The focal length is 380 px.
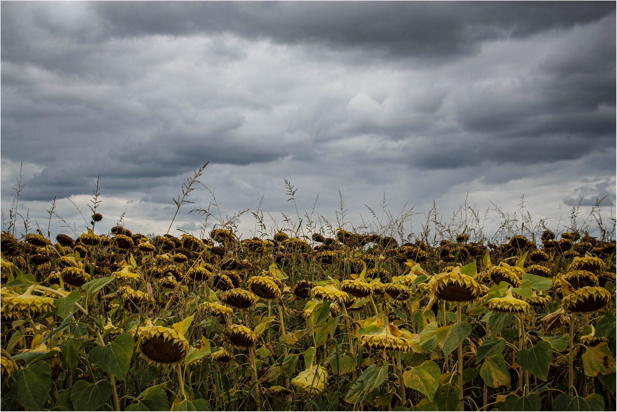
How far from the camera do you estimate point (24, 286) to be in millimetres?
1732

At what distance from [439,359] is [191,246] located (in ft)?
9.51

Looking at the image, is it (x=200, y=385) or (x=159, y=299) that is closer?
(x=200, y=385)

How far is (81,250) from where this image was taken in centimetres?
356

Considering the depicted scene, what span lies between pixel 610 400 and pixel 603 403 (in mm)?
468

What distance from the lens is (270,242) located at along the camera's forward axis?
4.53 m

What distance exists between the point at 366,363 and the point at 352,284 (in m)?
0.54

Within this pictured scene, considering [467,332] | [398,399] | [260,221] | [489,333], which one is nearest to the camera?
[467,332]

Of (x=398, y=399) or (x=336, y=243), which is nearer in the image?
(x=398, y=399)

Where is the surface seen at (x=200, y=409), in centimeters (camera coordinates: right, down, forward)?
(-45, 85, 160)

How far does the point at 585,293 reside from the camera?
1788mm

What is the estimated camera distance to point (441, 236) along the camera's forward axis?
15.3 feet

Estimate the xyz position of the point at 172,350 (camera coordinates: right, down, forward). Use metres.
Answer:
(-0.55, 0.58, 1.55)

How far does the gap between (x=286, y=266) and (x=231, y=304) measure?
2.23m

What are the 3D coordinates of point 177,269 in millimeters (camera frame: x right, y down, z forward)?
(-993, 478, 2914)

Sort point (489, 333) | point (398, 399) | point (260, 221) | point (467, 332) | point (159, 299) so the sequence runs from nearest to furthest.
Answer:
point (467, 332), point (398, 399), point (489, 333), point (159, 299), point (260, 221)

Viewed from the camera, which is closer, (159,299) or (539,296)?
(539,296)

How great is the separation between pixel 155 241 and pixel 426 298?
352 centimetres

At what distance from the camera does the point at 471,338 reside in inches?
89.0

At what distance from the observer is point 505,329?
238 centimetres

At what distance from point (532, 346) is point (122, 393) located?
2020 millimetres

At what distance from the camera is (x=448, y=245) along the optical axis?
4.70 meters

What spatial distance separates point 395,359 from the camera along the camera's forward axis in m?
2.18
